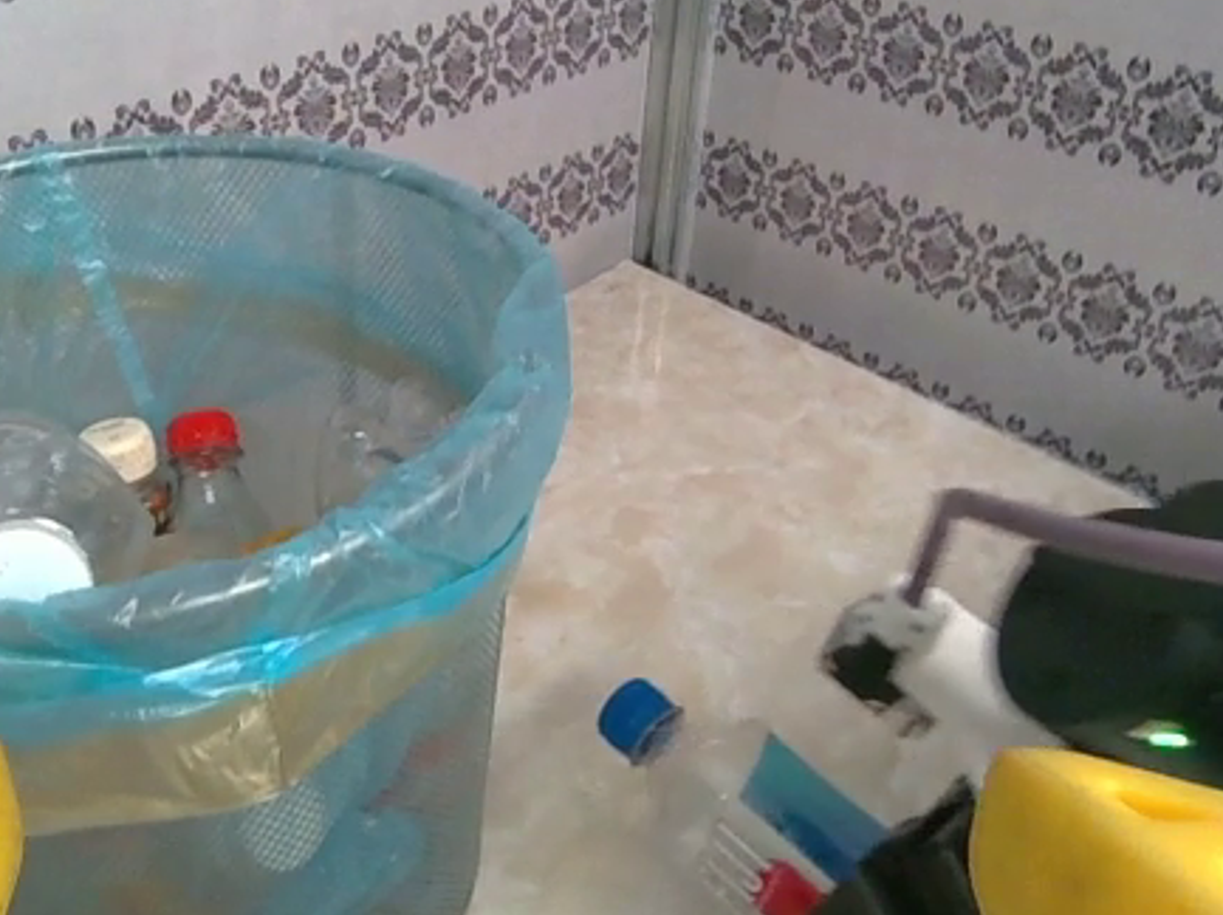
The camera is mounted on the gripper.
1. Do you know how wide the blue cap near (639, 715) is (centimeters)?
2.8 cm
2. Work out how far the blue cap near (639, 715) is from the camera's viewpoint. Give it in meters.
0.446 m
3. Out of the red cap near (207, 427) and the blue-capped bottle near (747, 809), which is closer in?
the blue-capped bottle
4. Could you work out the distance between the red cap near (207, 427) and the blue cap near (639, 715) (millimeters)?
216 mm
